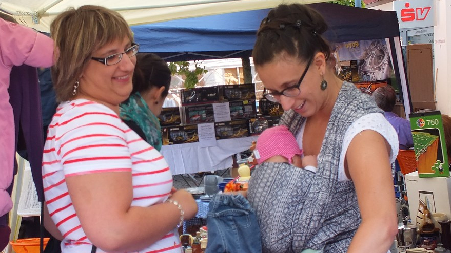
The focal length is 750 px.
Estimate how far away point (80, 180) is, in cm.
192.1
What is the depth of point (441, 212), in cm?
338.2
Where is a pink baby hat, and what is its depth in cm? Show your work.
Position in the image: (276, 144)
Edges: (255, 147), (296, 142)
Size in the image = sqrt((296 - 255)^2 + (147 - 142)^2) = 41 px
Actual size: about 12.0 cm
Distance = focal length * actual size / size in the image = 750 * 12.0 / 41 = 219.5 cm
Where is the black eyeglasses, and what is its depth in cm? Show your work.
Position in the image: (288, 90)
Edges: (270, 101), (313, 58)
Size in the image = sqrt((313 - 270)^2 + (101 - 58)^2) = 61 px
Actual size: about 17.2 cm
Distance = focal length * actual size / size in the image = 750 * 17.2 / 61 = 211.5 cm
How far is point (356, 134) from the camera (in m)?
1.974
